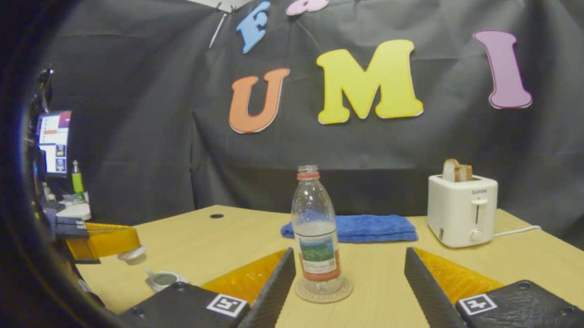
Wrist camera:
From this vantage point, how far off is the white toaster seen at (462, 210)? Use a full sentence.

Looking through the camera, the white toaster seen at (462, 210) is about 0.320 m away.

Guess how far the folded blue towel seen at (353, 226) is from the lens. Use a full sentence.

The range from the camera to the folded blue towel seen at (353, 226) is 0.536 m.

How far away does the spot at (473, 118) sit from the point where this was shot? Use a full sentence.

Measured from the camera, the spot at (473, 118) is 0.443 m away.

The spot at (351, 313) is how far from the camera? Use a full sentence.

The camera is separated from the spot at (351, 313) by 0.230 m.

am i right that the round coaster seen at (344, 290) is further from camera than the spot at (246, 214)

no

